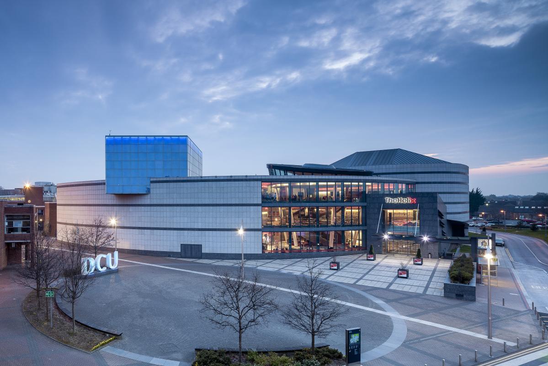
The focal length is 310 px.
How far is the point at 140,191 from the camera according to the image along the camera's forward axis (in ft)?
166

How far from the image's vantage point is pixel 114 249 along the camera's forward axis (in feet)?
174

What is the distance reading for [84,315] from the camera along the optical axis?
2285cm

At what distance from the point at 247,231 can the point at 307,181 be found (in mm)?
12364

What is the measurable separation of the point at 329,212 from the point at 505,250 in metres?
32.9

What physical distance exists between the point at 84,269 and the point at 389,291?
30570 mm

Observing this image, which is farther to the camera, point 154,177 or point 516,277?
point 154,177

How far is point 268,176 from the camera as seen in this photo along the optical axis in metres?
48.0

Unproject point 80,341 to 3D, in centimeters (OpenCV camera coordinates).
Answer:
(-1172, 964, 1860)

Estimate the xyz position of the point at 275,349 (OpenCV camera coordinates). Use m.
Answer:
(0.08, 9.31, 17.12)

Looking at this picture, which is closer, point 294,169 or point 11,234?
point 11,234

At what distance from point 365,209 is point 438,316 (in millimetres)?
29417

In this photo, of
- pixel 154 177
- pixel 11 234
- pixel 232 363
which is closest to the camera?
pixel 232 363

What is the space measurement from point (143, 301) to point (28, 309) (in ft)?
27.3

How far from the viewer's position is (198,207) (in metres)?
48.2

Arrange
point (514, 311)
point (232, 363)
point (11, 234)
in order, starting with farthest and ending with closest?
point (11, 234), point (514, 311), point (232, 363)

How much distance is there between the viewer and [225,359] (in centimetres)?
1564

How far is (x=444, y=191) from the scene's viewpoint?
73777mm

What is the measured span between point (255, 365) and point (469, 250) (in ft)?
185

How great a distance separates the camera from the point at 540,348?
18.1 m

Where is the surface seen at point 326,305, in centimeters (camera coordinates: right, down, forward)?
(417, 970, 2430)

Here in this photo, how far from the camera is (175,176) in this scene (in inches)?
2111
